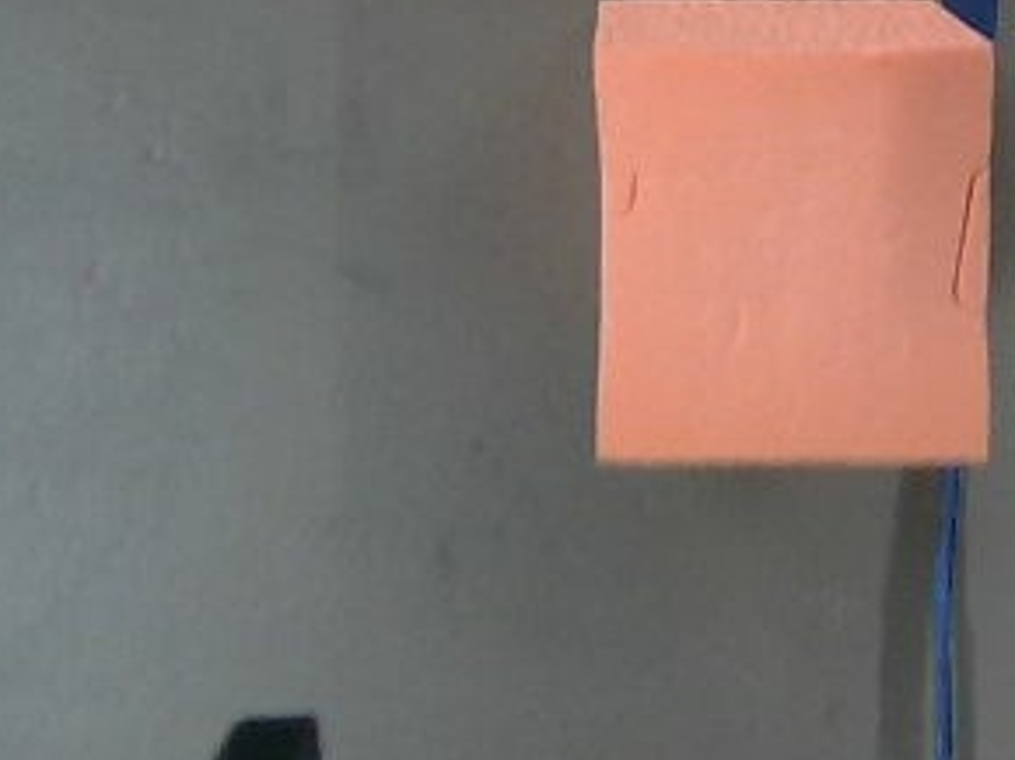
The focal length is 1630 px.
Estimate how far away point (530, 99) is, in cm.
28.8
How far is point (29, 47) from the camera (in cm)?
28.4
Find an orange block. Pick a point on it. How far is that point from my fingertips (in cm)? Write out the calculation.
Where the fingertips would meet: pixel (807, 744), depth ~ 16.0 cm
Orange block: pixel (792, 145), depth ~ 23.2 cm
Forward = object depth - fingertip depth = 23.2 - 16.0 = 7.2 cm
Right of the fingertips ~ 0.3 cm
Down from the fingertips ~ -6.0 cm
Total distance = sqrt(forward**2 + right**2 + down**2) = sqrt(7.2**2 + 0.3**2 + (-6.0)**2) = 9.4 cm
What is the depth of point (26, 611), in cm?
30.5
